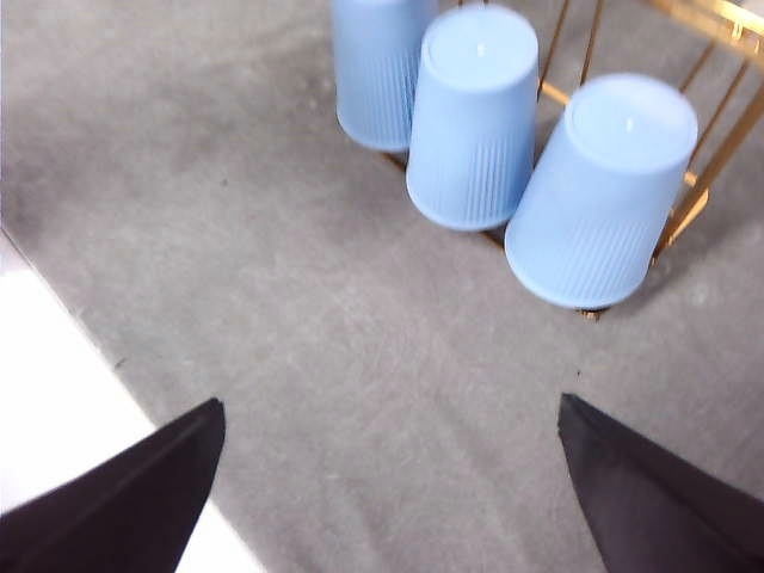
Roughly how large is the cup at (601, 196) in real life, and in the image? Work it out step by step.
Real size ≈ 12.1 cm
Opposite edges: (552, 302), (656, 80)
Size in pixels = sqrt((656 - 552)^2 + (302 - 80)^2) = 245 px
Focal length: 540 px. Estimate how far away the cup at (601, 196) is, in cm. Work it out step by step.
Distance from the camera = focal length * real size / size in pixels = 540 * 12.1 / 245 = 26.7 cm
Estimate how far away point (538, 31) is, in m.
0.451
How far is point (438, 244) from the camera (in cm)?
38.7
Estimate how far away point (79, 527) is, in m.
0.074
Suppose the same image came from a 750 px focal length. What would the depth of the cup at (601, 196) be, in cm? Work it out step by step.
Distance from the camera = focal length * real size / size in pixels = 750 * 12.1 / 245 = 37.0 cm
